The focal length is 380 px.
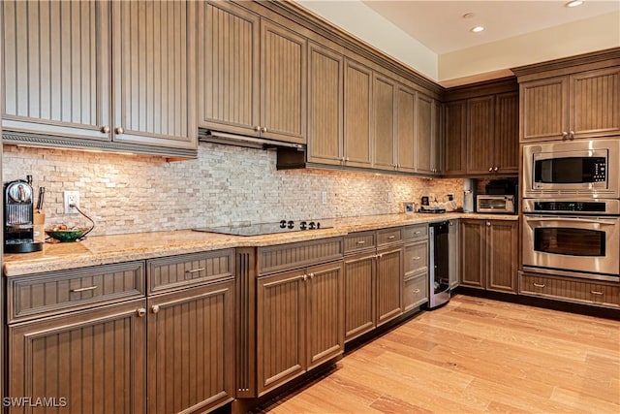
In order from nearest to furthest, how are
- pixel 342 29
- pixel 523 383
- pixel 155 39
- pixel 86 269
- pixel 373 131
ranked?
1. pixel 86 269
2. pixel 155 39
3. pixel 523 383
4. pixel 342 29
5. pixel 373 131

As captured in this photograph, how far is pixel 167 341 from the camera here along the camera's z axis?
1.73 metres

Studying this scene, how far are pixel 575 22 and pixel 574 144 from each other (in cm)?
121

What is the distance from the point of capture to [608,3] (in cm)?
342

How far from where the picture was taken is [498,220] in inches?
172

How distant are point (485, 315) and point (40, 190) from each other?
386cm

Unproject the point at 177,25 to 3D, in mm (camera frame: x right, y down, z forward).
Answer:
(-726, -994, 2086)

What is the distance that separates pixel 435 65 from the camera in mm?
4645

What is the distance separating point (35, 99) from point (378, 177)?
3.40 m

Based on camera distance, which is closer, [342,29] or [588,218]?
[342,29]

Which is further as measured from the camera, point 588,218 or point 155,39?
point 588,218

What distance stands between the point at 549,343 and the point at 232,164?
9.55 ft

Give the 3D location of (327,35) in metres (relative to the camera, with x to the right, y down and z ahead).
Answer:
(0.15, -1.40, 3.10)

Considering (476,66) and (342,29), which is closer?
(342,29)

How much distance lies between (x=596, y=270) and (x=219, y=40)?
13.3 ft

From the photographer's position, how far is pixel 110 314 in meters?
1.55

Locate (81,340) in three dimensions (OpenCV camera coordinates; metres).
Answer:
(-0.89, 0.52, 1.48)

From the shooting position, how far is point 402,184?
4816 mm

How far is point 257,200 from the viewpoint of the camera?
2973 millimetres

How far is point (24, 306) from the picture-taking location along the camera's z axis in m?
1.35

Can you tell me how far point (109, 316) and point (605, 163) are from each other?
4.35m

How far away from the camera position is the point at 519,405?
2.17 m

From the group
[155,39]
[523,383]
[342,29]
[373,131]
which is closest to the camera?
[155,39]
